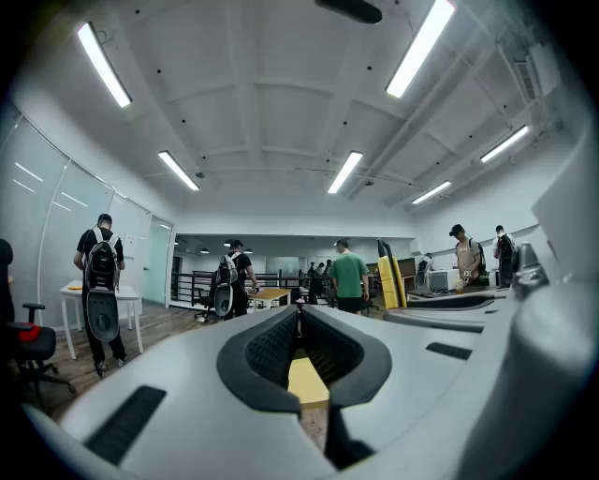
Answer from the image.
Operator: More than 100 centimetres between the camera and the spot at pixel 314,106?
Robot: yes
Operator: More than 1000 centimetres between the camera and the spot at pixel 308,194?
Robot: no
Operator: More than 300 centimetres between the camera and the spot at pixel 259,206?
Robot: yes
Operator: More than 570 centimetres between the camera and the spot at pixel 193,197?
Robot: no
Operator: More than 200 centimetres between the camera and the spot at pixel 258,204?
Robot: yes
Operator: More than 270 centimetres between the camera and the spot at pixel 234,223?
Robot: yes
